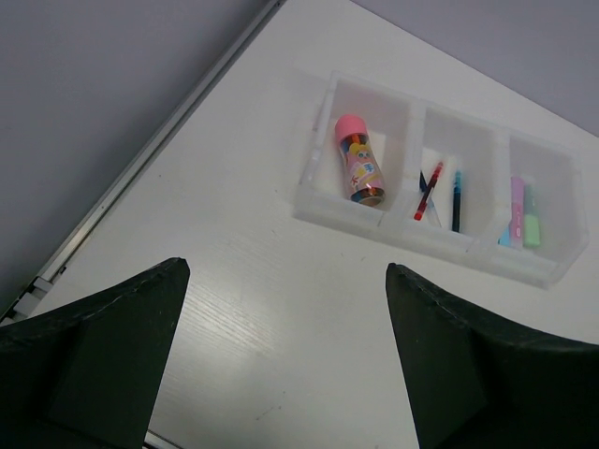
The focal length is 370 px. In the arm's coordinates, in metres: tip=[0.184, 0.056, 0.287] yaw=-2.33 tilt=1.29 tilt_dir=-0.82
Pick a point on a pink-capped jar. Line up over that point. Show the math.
Pink-capped jar: at (365, 184)
Where the gripper would land: (240, 339)
Gap right in the image ≈ 0.136 m
Gap up in the image ≈ 0.181 m
Image right, in the arm's axes = (cos(yaw), sin(yaw)) = (cos(-2.33), sin(-2.33)) = (-0.688, -0.725)
Image up, in the arm's axes = (-sin(yaw), cos(yaw)) = (0.725, -0.688)
Move = gap right × image right + gap up × image up = 0.136 × (-0.688, -0.725) + 0.181 × (0.725, -0.688) = (0.038, -0.223) m
New position = tip + move = (0.184, 0.056) + (0.038, -0.223) = (0.222, -0.167) m
Distance to move = √(0.038² + (-0.223)²) = 0.226 m
Lined up already (within 0.02 m)? 0.226 ≥ 0.02, so no
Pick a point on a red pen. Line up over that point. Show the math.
Red pen: at (418, 214)
Where the gripper would land: (240, 339)
Gap right in the image ≈ 0.217 m
Gap up in the image ≈ 0.159 m
Image right, in the arm's axes = (cos(yaw), sin(yaw)) = (cos(-2.33), sin(-2.33)) = (-0.688, -0.725)
Image up, in the arm's axes = (-sin(yaw), cos(yaw)) = (0.725, -0.688)
Move = gap right × image right + gap up × image up = 0.217 × (-0.688, -0.725) + 0.159 × (0.725, -0.688) = (-0.034, -0.267) m
New position = tip + move = (0.184, 0.056) + (-0.034, -0.267) = (0.150, -0.211) m
Distance to move = √((-0.034)² + (-0.267)²) = 0.269 m
Lined up already (within 0.02 m)? 0.269 ≥ 0.02, so no
